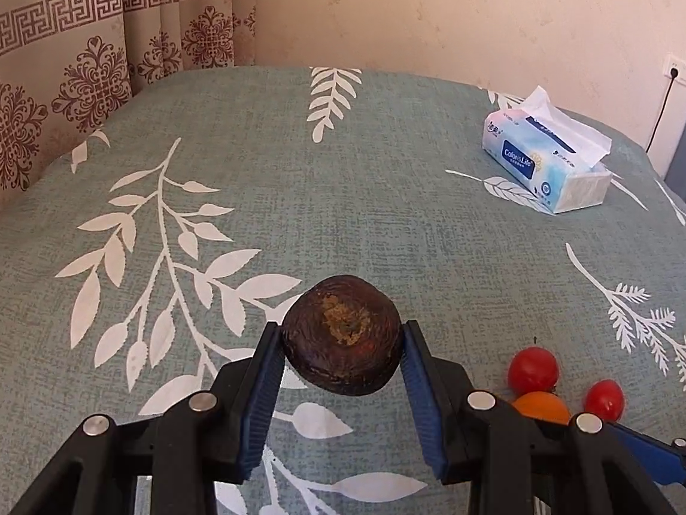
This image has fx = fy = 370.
If an editor dragged the two together until they overlapped, respecting occlusion by depth, which of the tomato seen at (533, 370) or the dark brown wrinkled fruit seen at (343, 327) would get covered? -> the tomato
Printed on a clear overhead transparency and flipped over, which side of the tomato seen at (533, 370) would the dark brown wrinkled fruit seen at (343, 327) show up on, right or left? -> right
Coming at the tomato seen at (533, 370) from the side opposite the dark brown wrinkled fruit seen at (343, 327): is that the left or right in the camera image? -> right
